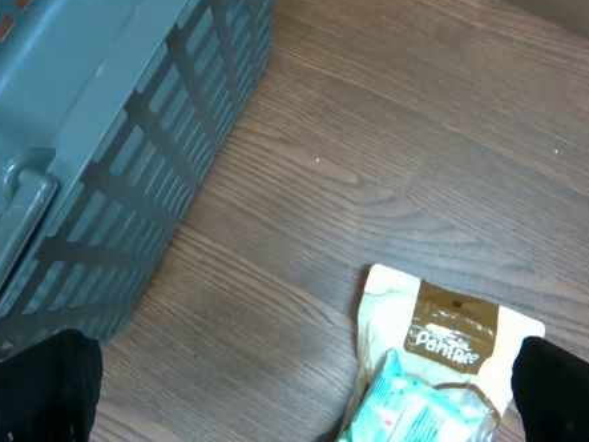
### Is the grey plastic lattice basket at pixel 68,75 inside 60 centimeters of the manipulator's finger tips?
yep

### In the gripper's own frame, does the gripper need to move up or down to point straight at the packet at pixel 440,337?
down

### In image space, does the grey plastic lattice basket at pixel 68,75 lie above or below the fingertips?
above

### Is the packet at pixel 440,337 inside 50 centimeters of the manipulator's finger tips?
yep

